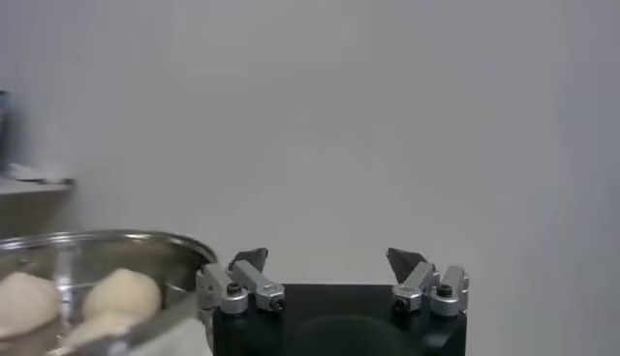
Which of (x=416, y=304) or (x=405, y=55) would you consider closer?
(x=416, y=304)

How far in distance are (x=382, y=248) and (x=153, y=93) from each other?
63.7 cm

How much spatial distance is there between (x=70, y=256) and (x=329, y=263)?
376mm

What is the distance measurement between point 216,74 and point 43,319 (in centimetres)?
50.0

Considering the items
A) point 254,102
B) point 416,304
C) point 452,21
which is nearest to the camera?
point 416,304

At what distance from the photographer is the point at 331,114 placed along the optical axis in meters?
0.538

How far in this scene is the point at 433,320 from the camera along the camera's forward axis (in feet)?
0.464

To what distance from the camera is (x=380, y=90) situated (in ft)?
1.639

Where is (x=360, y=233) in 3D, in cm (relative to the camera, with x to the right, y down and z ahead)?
(7.8, 9.0, 52.4)

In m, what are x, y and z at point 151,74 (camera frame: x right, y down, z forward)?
(-0.390, -0.253, 0.758)

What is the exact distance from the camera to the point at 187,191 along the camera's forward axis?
71.4 centimetres

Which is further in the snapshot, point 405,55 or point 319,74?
point 319,74

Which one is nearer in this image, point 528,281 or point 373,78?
point 528,281

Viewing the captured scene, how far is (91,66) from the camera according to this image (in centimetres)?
86.3

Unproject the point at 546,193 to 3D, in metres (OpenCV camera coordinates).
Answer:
(0.303, 0.019, 0.409)

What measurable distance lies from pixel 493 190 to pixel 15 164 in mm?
1327

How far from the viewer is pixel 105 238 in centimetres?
42.1

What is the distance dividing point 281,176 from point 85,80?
69.8 cm

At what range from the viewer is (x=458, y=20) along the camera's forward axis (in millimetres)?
450

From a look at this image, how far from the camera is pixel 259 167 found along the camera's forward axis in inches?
24.20

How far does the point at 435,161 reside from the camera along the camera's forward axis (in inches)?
18.24

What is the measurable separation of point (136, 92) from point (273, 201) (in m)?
0.486

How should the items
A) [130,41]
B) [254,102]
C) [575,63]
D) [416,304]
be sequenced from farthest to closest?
[130,41] → [254,102] → [575,63] → [416,304]
